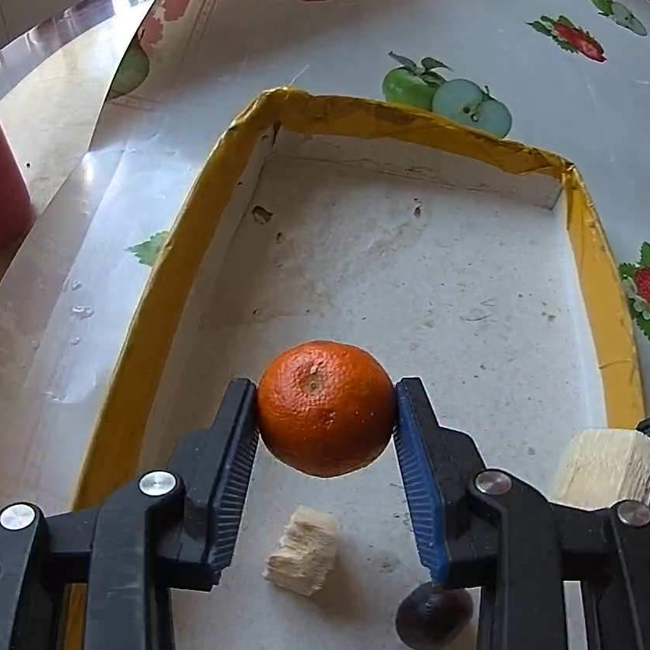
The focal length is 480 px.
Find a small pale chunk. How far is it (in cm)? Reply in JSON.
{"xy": [303, 551], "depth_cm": 12.8}
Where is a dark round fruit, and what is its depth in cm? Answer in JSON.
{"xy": [432, 616], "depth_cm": 12.0}
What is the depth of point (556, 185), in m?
0.255
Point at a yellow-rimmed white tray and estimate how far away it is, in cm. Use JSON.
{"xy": [605, 257], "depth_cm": 20.1}
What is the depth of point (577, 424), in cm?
18.6
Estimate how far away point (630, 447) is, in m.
0.105
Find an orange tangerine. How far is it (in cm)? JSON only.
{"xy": [326, 409], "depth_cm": 10.6}
